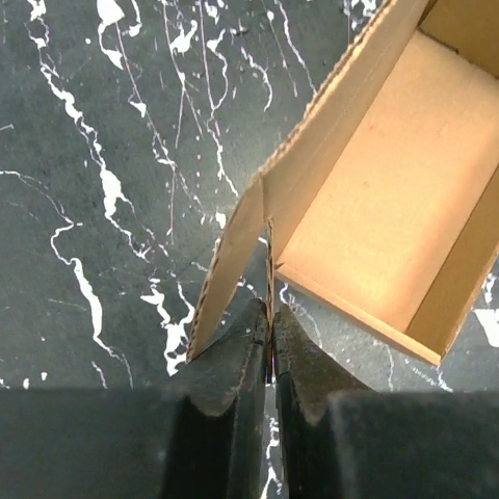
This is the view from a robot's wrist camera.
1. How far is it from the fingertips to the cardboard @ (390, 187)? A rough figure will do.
about 150 millimeters
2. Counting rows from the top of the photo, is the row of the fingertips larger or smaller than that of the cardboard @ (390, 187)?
larger
